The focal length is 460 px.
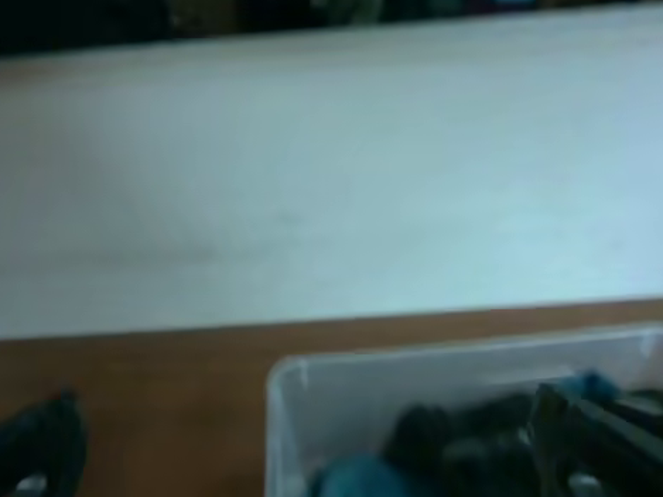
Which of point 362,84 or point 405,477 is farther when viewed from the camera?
point 362,84

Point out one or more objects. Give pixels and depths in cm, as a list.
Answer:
- tub (283, 404): 40.9 cm
- white wall (310, 178): 57.7 cm

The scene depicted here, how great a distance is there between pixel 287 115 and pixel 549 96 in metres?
0.306

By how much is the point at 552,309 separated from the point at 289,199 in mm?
413

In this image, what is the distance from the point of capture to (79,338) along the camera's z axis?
667 mm

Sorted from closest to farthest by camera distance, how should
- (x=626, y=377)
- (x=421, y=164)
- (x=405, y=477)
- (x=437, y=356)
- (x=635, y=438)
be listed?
(x=635, y=438), (x=405, y=477), (x=437, y=356), (x=626, y=377), (x=421, y=164)

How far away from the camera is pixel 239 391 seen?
0.563 meters

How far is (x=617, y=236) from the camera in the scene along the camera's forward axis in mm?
644

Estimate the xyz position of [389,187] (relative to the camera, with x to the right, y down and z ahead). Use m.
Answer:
(0.073, -0.078, 0.588)

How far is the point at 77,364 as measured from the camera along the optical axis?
2.020ft

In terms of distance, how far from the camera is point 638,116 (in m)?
0.561

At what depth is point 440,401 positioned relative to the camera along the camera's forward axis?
0.463 metres

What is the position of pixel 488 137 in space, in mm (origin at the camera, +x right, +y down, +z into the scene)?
(189, -134, 563)

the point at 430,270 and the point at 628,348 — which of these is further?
the point at 430,270

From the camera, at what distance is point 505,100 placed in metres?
0.543

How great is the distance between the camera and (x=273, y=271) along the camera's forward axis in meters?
0.643

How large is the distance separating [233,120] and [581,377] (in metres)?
0.460

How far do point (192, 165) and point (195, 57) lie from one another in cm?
12.6
